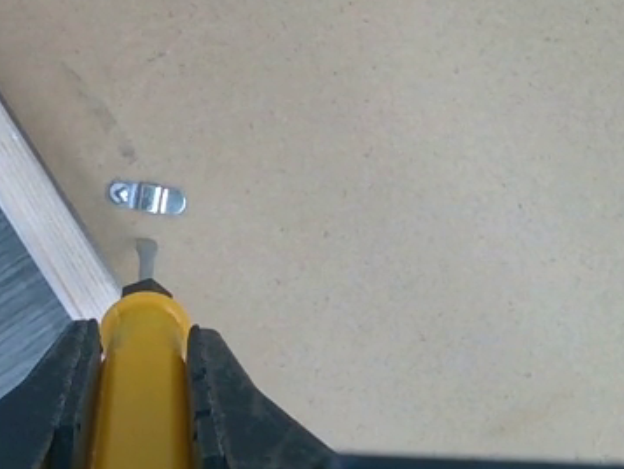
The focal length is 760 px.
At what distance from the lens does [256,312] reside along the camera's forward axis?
0.229 meters

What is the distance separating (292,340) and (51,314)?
7.4cm

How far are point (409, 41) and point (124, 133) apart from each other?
0.087 m

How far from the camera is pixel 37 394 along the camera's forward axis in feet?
0.310

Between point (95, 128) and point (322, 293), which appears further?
point (322, 293)

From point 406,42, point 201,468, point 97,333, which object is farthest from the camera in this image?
point 406,42

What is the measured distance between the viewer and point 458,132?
9.37 inches

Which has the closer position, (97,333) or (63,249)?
(97,333)

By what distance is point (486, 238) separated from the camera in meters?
0.244

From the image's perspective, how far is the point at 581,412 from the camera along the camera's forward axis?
0.853 feet

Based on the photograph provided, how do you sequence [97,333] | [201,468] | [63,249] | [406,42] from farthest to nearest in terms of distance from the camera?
[406,42] > [63,249] > [97,333] > [201,468]

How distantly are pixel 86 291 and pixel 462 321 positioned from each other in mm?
116

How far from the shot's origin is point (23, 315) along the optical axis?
0.719 ft

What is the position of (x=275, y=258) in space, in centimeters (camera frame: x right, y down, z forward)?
(-1.2, 0.7, 22.9)

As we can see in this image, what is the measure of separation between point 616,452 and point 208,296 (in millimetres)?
142

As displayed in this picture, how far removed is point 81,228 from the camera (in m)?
0.212

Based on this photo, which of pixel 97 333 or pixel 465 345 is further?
pixel 465 345

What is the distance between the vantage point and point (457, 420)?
25.0 centimetres

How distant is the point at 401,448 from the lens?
0.247 metres

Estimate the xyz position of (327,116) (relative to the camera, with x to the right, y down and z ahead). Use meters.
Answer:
(0.004, -0.034, 0.227)

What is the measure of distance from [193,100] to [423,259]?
8.5 cm

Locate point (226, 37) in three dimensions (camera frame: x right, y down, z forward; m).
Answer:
(-0.025, -0.056, 0.217)

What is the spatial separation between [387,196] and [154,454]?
16.2 centimetres
